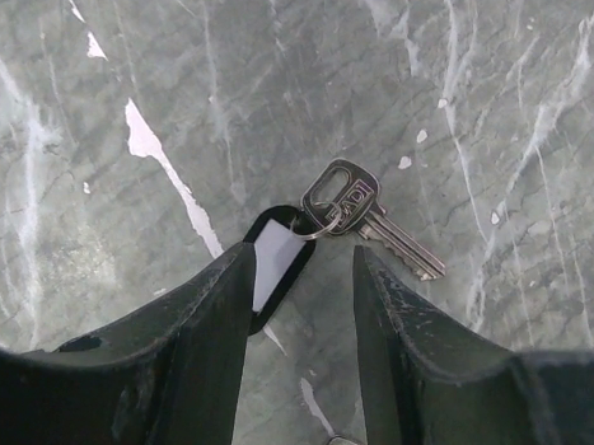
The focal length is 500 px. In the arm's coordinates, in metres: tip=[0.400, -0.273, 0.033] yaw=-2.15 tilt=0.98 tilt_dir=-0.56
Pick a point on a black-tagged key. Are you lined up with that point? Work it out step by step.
Black-tagged key: at (283, 252)
Where the gripper would land if lowered vertically: (329, 259)
Offset right in the image ≈ -0.016 m
Offset up in the image ≈ 0.003 m
Image right, in the arm's axes = (cos(yaw), sin(yaw)) = (cos(-2.15), sin(-2.15)) = (-0.547, -0.837)
Image up, in the arm's axes = (-sin(yaw), cos(yaw)) = (0.837, -0.547)
Move = offset right × image right + offset up × image up = -0.016 × (-0.547, -0.837) + 0.003 × (0.837, -0.547) = (0.011, 0.012) m
Target = tip + move = (0.400, -0.273) + (0.011, 0.012) = (0.411, -0.261) m
Length of the move = √(0.011² + 0.012²) = 0.016 m
Lined up (within 0.02 m)? 0.016 < 0.02, so yes
